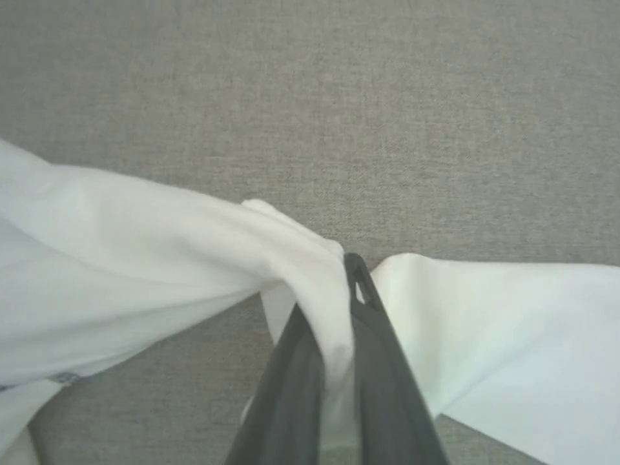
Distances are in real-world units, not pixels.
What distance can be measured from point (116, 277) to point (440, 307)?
124mm

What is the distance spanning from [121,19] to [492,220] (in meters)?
0.195

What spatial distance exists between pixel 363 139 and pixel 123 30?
12.4 cm

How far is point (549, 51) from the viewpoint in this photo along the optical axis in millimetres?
160

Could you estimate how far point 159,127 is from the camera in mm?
135

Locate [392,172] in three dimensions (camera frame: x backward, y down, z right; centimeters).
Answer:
(-13.5, -2.6, 3.6)

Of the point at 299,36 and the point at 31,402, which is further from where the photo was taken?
the point at 299,36

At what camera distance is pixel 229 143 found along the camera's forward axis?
135mm

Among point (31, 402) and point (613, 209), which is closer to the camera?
point (31, 402)

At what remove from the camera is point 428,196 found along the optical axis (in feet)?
0.440

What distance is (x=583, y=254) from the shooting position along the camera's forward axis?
134 millimetres

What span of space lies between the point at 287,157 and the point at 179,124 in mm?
48

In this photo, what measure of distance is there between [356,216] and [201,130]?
74 mm

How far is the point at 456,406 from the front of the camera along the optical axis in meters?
0.123

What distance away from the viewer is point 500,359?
124 mm

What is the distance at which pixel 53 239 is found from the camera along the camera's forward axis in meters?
0.121

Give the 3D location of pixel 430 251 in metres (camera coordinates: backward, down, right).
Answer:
(-0.129, 0.008, 0.050)

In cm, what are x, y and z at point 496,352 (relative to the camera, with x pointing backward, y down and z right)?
(-12.3, 4.8, 7.5)

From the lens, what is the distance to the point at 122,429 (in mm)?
115

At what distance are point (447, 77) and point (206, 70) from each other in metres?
0.113

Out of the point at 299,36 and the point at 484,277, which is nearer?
the point at 484,277
